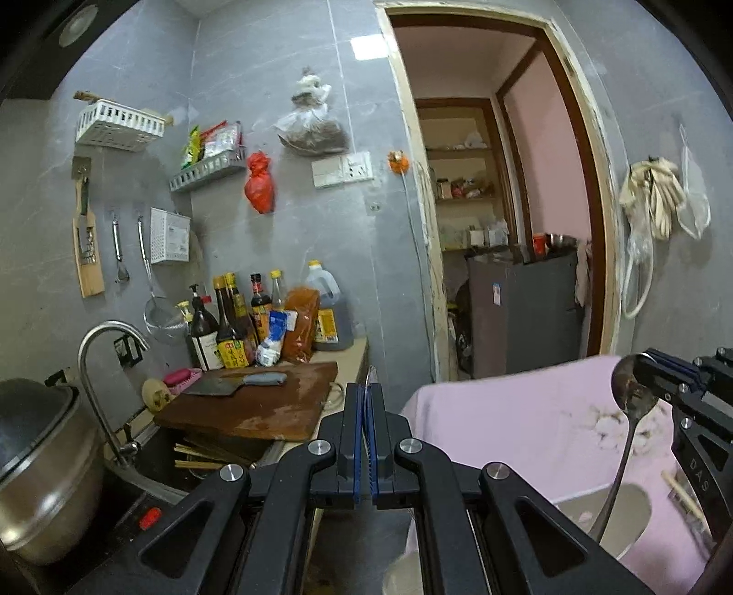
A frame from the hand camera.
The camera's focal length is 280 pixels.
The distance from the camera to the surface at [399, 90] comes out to 64.1 cm.
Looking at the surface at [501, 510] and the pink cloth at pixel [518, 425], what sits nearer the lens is the surface at [501, 510].
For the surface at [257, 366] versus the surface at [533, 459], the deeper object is the surface at [257, 366].
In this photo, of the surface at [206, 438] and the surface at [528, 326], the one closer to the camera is the surface at [206, 438].
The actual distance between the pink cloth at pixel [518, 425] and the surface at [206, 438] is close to 58.4 cm.
